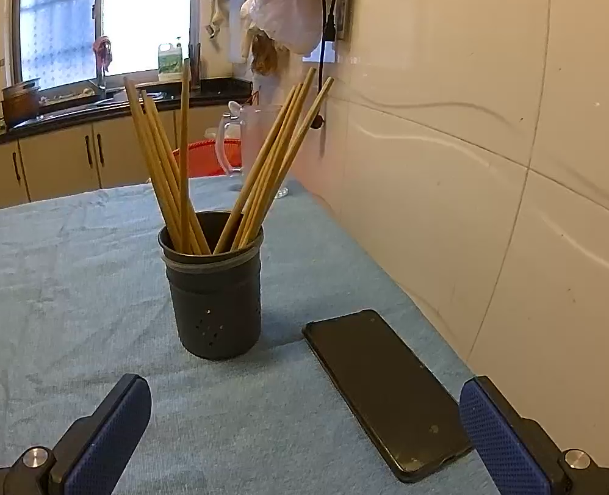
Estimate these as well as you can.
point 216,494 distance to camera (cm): 19
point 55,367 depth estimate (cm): 26
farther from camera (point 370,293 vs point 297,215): point 297,215
